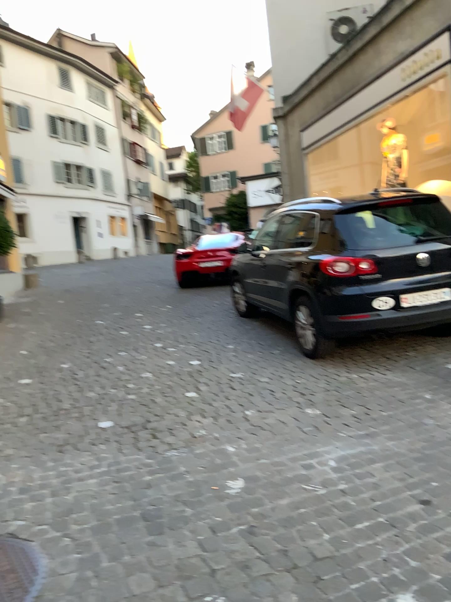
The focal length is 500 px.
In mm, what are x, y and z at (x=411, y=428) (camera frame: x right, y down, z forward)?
(1242, 888, 3328)

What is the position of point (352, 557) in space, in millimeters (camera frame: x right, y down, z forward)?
(530, 1089, 2074)

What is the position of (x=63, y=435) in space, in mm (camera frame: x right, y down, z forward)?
(-1134, 989, 3521)

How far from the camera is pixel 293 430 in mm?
3418

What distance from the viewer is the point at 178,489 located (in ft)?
8.79

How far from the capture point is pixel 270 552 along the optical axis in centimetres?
212

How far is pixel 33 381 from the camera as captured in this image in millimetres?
4941

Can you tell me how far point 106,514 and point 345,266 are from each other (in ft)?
10.4

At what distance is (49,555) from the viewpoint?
218 centimetres

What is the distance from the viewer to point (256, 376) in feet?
15.5

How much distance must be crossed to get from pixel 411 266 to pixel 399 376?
106 cm

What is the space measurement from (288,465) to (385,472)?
1.75 ft

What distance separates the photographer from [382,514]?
7.77 ft

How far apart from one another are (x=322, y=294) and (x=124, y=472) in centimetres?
266

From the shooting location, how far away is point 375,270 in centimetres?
465

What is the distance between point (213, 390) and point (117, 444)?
1.27 metres

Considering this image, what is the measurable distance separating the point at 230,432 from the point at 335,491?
1006 millimetres

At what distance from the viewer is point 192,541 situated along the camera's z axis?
7.28ft
